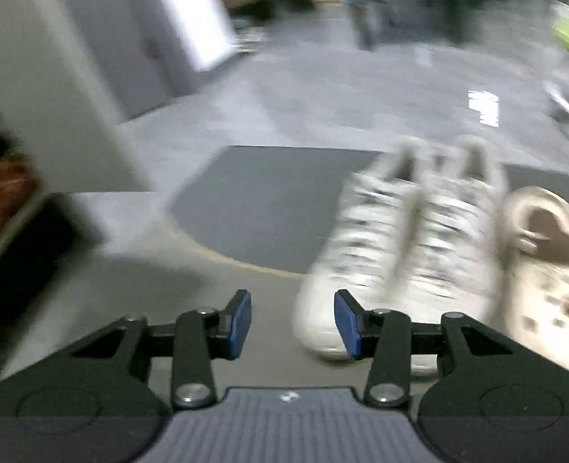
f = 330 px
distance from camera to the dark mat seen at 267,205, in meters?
Roughly 0.605 m from the viewpoint.
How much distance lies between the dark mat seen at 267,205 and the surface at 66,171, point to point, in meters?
Estimated: 0.356 m.
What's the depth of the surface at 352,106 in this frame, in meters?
About 0.902 m.
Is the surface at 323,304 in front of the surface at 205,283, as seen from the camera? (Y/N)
Y.
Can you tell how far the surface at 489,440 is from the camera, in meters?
Roughly 0.040 m.
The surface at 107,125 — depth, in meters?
Depth: 0.330 m.
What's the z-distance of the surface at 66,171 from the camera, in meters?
About 0.423 m.
